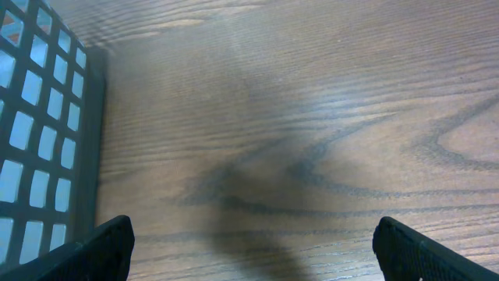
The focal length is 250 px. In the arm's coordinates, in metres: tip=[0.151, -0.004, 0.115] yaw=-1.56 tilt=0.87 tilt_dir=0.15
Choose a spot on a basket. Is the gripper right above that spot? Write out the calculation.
Basket: at (43, 140)
Where the gripper would land: (275, 240)
Error right in the image ≈ -0.165 m
Error up in the image ≈ 0.067 m
Image right, in the arm's axes = (cos(yaw), sin(yaw)) = (cos(-1.56), sin(-1.56)) = (0.011, -1.000)
Image up, in the arm's axes = (-sin(yaw), cos(yaw)) = (1.000, 0.011)
Move = error right · image right + error up · image up = -0.165 · (0.011, -1.000) + 0.067 · (1.000, 0.011) = (0.065, 0.166) m
Target = tip + move = (0.151, -0.004) + (0.065, 0.166) = (0.216, 0.162) m
Length of the move = √(0.065² + 0.166²) = 0.178 m
Lined up (within 0.02 m)? 0.178 ≥ 0.02, so no
